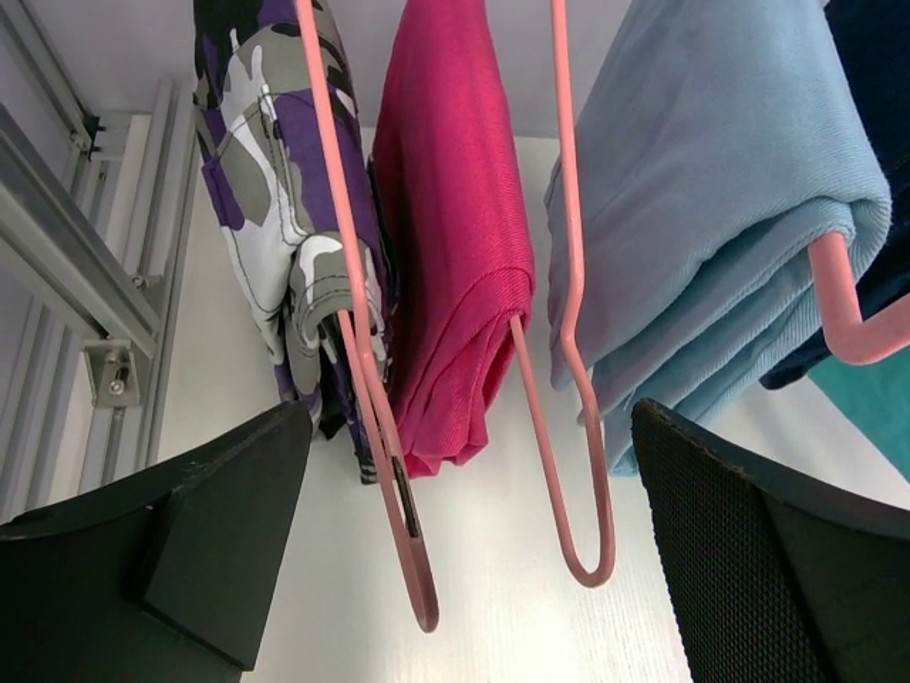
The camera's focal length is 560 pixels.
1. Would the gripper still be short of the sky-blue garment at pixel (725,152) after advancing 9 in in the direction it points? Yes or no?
No.
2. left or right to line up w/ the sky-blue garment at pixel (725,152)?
Right.
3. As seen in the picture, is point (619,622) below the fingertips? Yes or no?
Yes.
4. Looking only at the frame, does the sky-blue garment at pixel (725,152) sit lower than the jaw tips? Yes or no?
No.
